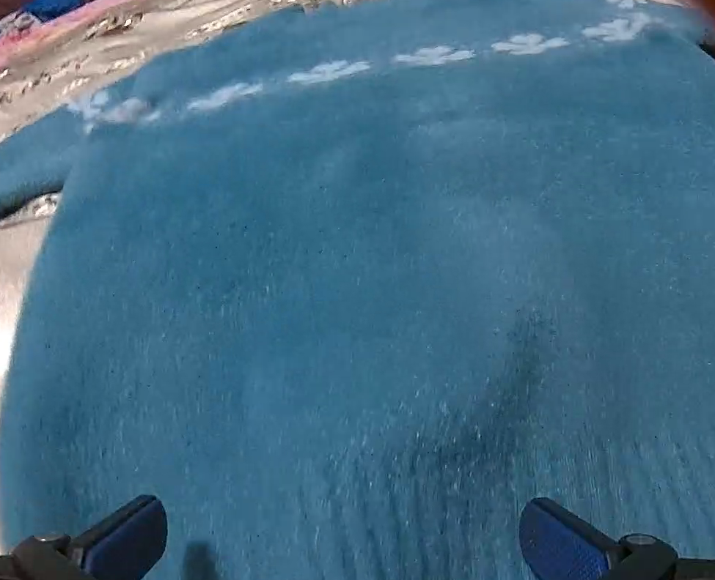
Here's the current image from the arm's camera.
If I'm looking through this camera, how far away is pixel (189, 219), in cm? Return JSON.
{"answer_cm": 23.8}
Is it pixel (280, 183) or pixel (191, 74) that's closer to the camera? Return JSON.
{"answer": "pixel (280, 183)"}
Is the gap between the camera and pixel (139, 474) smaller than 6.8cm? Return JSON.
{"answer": false}
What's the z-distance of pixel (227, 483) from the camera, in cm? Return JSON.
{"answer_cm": 15.0}
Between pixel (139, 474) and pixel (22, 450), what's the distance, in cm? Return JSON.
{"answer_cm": 4.6}
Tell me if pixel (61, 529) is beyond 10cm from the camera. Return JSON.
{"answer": true}
